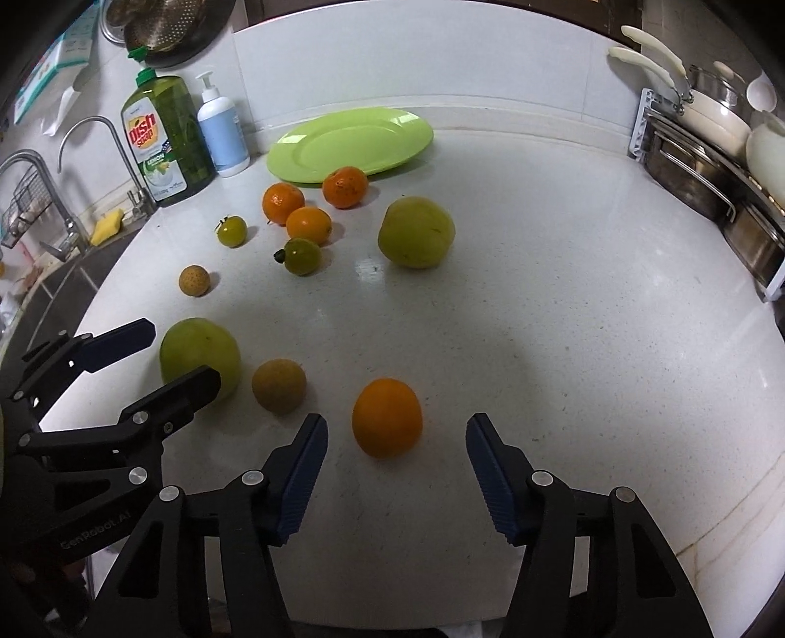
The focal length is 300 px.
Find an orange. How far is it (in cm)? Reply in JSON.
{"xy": [388, 417], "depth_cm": 11.9}
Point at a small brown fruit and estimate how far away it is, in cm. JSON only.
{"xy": [278, 384], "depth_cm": 13.8}
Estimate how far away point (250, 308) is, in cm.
19.9
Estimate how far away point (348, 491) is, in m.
0.126
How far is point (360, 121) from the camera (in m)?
0.366
